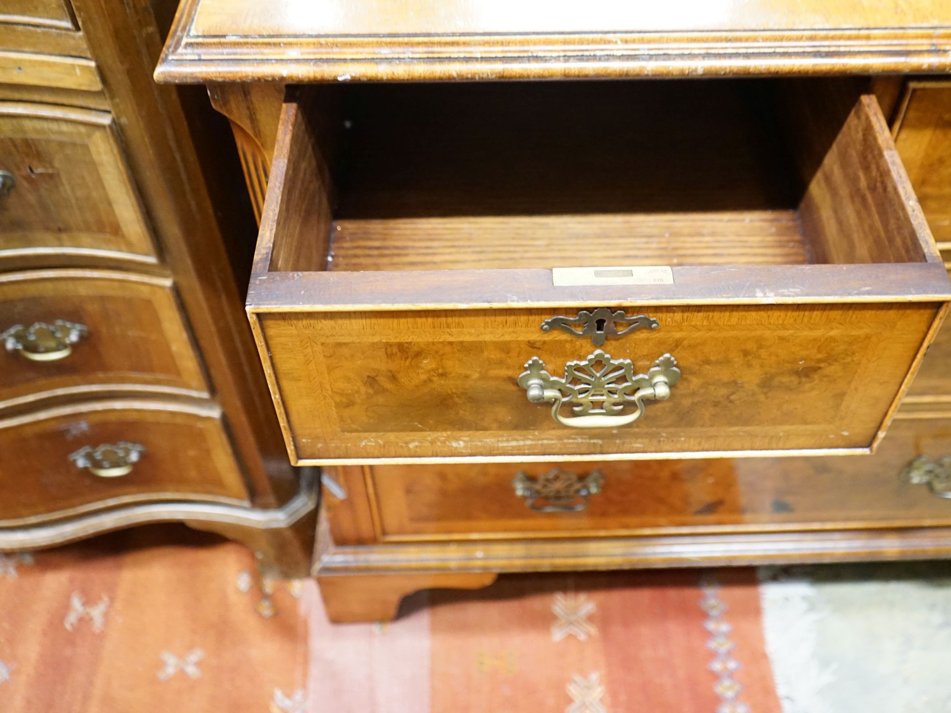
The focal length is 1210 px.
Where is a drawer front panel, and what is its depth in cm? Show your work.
Position in the image: (494, 410)
Edge pixels: (279, 386), (909, 366)
Apparent size = √((909 − 279)² + (386 − 366)²) = 630 px
Actual size ≈ 40.5 cm
Depth = focal length × actual size / apparent size = 1210 × 40.5 / 630 = 77.8 cm
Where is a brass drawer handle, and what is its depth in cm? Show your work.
Position in the image: (599, 388)
Edge pixels: (525, 391), (677, 380)
Apparent size = √((677 − 525)² + (391 − 380)²) = 152 px
Actual size ≈ 9.9 cm
Depth = focal length × actual size / apparent size = 1210 × 9.9 / 152 = 78.8 cm
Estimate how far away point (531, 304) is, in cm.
71.9
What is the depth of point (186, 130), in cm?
89.7
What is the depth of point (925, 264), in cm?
73.1
